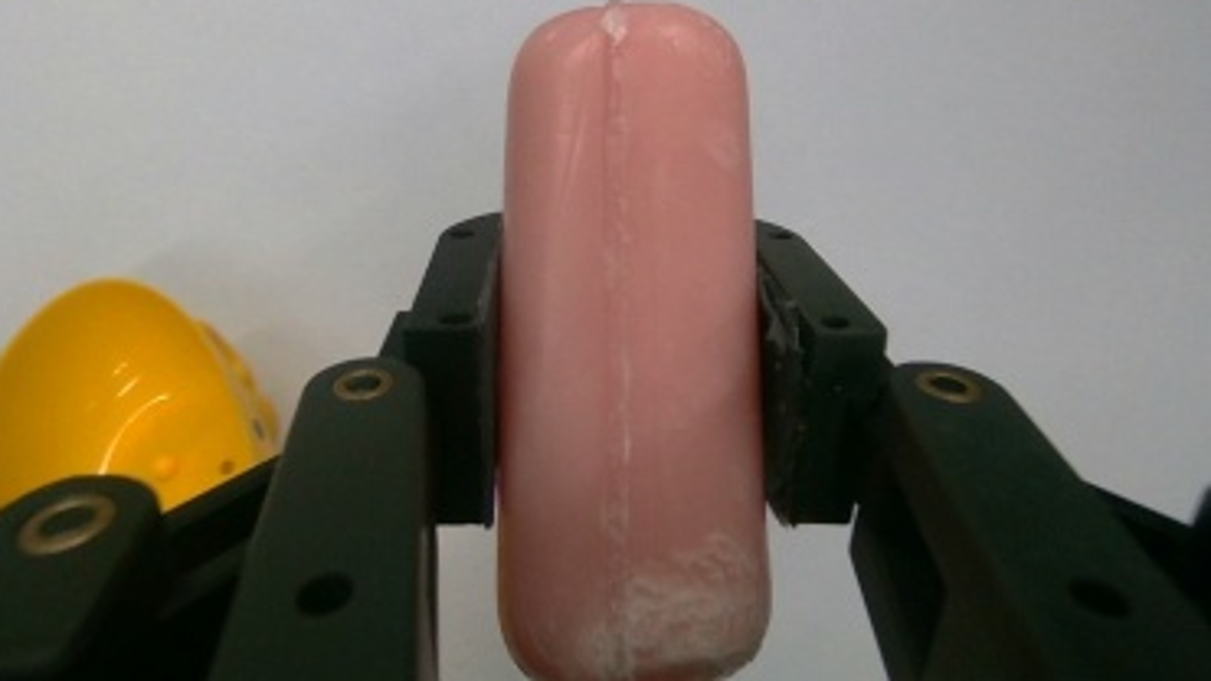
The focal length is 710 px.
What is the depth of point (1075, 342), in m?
0.240
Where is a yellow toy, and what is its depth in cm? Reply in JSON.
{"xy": [122, 397], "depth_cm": 20.1}
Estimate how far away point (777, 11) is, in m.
0.295
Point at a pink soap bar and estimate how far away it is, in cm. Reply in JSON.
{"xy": [633, 594], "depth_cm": 7.8}
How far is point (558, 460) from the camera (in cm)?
8.2
